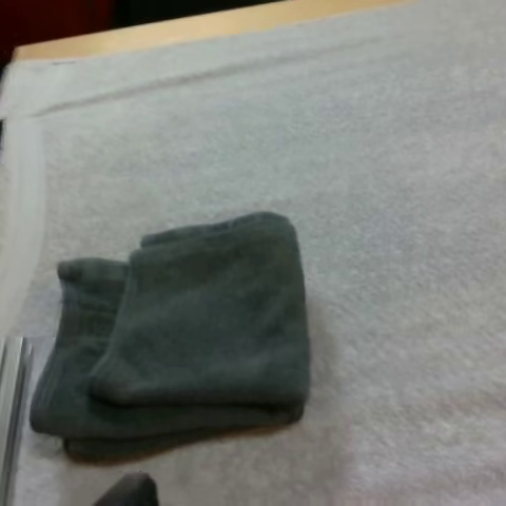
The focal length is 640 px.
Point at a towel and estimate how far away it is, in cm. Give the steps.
Pixel: (202, 353)
Endpoints: (45, 367), (304, 310)
Size in pixels = √((304 - 45)² + (367 - 310)²) = 265 px
Physical size ≈ 15.9 cm
Distance from the camera = focal length × physical size / size in pixels = 640 × 15.9 / 265 = 38.4 cm
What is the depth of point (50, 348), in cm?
42.8
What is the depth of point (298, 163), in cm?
52.3
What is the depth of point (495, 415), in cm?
36.9
